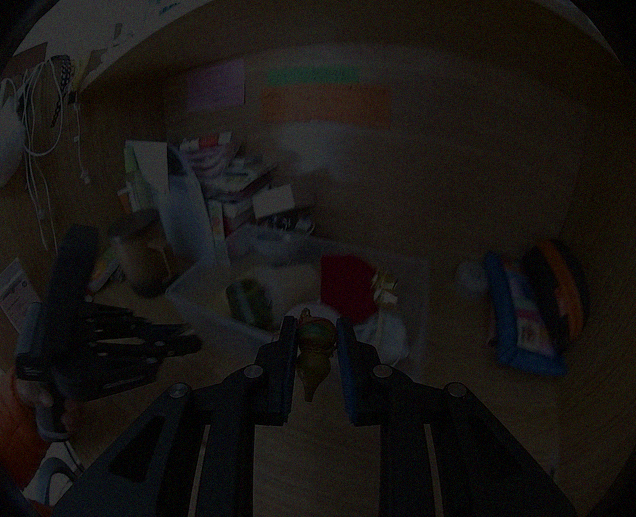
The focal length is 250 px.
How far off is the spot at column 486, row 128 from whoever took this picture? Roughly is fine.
~0.23 metres.
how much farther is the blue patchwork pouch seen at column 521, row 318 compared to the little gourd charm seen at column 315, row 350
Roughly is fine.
~0.10 metres.
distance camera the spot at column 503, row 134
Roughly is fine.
~0.23 metres.
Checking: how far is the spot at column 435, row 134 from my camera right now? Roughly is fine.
~0.27 metres.
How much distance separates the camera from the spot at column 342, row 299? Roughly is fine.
~0.25 metres.
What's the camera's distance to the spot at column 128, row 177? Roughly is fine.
~0.31 metres.
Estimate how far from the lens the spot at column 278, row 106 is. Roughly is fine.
~0.33 metres.
